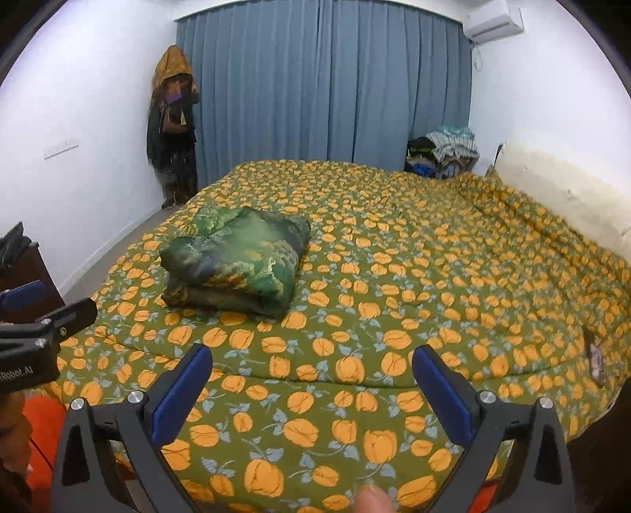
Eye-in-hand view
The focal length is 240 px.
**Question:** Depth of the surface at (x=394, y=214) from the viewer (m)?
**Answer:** 0.921 m

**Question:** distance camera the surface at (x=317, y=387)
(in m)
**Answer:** 0.329 m

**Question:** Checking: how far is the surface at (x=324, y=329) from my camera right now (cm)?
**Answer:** 42.3 cm

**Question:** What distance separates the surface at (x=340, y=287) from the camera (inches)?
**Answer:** 20.8 in

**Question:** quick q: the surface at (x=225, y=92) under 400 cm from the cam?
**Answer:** Yes

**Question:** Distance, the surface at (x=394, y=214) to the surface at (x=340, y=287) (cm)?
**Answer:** 54.7 cm

